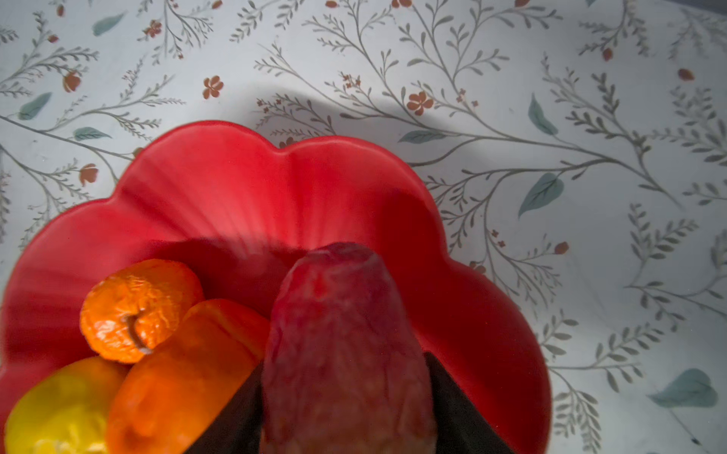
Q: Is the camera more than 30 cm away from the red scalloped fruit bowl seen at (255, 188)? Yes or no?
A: no
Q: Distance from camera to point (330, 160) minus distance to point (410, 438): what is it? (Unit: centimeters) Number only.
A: 5.8
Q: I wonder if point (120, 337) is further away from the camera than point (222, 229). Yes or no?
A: no
